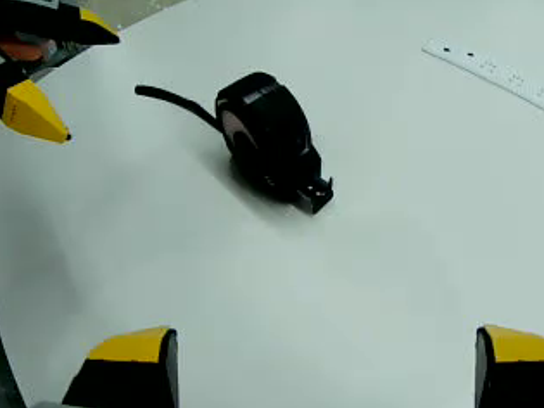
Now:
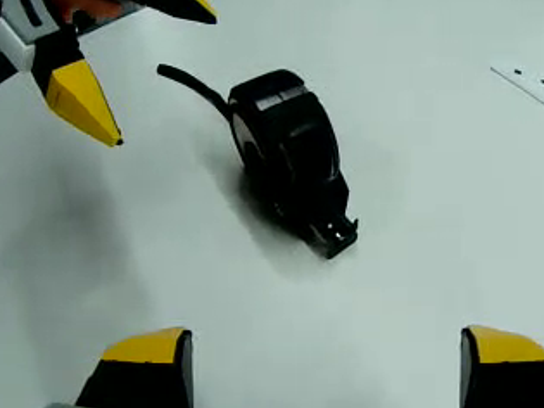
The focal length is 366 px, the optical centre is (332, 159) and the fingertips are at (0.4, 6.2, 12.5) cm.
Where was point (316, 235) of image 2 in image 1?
[302, 196]
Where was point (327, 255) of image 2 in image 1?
[312, 210]
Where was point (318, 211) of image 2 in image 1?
[300, 179]
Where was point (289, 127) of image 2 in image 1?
[272, 113]
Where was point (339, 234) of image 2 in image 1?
[318, 192]
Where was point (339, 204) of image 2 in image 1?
[315, 170]
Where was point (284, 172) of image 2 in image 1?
[271, 150]
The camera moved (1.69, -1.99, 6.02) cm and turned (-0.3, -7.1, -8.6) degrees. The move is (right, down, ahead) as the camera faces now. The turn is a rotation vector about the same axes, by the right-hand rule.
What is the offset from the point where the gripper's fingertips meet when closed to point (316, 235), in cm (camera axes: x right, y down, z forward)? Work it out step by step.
Match in image 1: (302, 196)
Lens distortion: small
Without the rotation = (302, 196) rotated by (0.3, 7.1, 8.6) degrees = (342, 192)
Disparity in y = 192 - 235 = -43 px
Pixels from centre = 192 - 159 = 33 px
Depth = (focal length · move down - pixels from centre · move ahead) / disparity = (366 · (-1.99) - 33 · 6.02) / (-43) = (-728.34 - 198.66) / (-43) = -927 / (-43) = 21.6 cm
Right of the camera = (x - centre x) · depth / focal length = (316 - 332) · 21.6 / 366 = -0.9 cm
Down from the camera = (y - centre y) · depth / focal length = (235 - 159) · 21.6 / 366 = 4.5 cm
Offset = (right, down, depth) - fingertips = (-0.9, 4.5, 21.6) - (0.4, 6.2, 12.5) = (-1.3, -1.7, 9.1) cm
If I closed now, would that point be between the fingertips? no
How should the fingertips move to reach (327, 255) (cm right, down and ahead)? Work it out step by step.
Match in image 1: (312, 210)
Lens distortion: small
Without the rotation = (312, 210) rotated by (0.3, 7.1, 8.6) degrees = (350, 208)
Disparity in y = 208 - 255 = -47 px
Pixels from centre = 208 - 159 = 49 px
Depth = (focal length · move down - pixels from centre · move ahead) / disparity = (366 · (-1.99) - 49 · 6.02) / (-47) = (-728.34 - 294.98) / (-47) = -1023.32 / (-47) = 21.8 cm
Right of the camera = (x - centre x) · depth / focal length = (327 - 332) · 21.8 / 366 = -0.3 cm
Down from the camera = (y - centre y) · depth / focal length = (255 - 159) · 21.8 / 366 = 5.7 cm
Offset = (right, down, depth) - fingertips = (-0.3, 5.7, 21.8) - (0.4, 6.2, 12.5) = (-0.7, -0.5, 9.3) cm
If I closed now, would that point be between the fingertips? no
